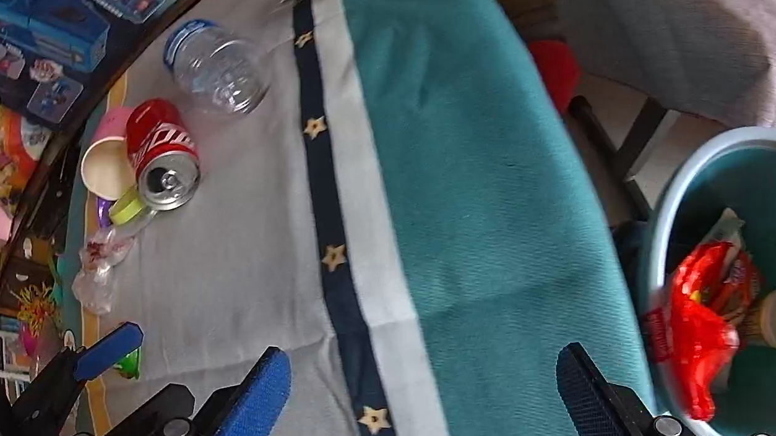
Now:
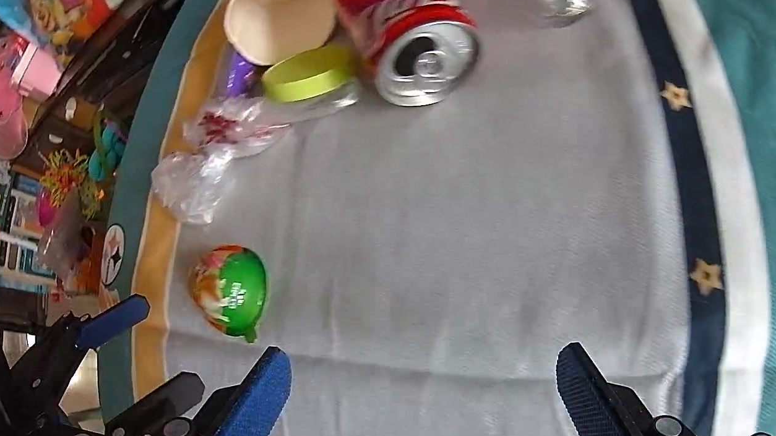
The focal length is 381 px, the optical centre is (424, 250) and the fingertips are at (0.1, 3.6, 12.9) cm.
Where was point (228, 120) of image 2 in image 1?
[99, 244]
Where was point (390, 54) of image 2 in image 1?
[142, 185]
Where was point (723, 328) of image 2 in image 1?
[354, 293]
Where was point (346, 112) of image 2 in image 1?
[155, 219]
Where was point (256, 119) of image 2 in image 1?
[113, 238]
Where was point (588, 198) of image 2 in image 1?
[258, 230]
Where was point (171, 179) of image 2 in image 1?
[81, 288]
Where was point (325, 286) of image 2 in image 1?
[159, 334]
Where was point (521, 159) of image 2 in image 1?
[227, 219]
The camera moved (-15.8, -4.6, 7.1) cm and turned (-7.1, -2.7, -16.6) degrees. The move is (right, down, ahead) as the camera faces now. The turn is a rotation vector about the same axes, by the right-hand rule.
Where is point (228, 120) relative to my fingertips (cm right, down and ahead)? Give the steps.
Same point in image 1: (99, 244)
Lens distortion: too large to triangulate
Depth ≈ 19.5 cm
Right of the camera ≈ -11.6 cm
Down from the camera ≈ -7.7 cm
From the fingertips = (right, down, depth) - fingertips = (-11.6, -7.7, 19.5) - (0.1, 3.6, 12.9) = (-11.7, -11.3, 6.6) cm
Would the fingertips close on that exact spot? no
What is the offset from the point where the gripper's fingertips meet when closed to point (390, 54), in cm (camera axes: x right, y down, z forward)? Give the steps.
Same point in image 1: (142, 185)
Lens distortion: too large to triangulate
Depth ≈ 15.0 cm
Right of the camera ≈ -1.5 cm
Down from the camera ≈ -8.5 cm
From the fingertips = (right, down, depth) - fingertips = (-1.5, -8.5, 15.0) - (0.1, 3.6, 12.9) = (-1.6, -12.1, 2.1) cm
Would the fingertips close on that exact spot? no
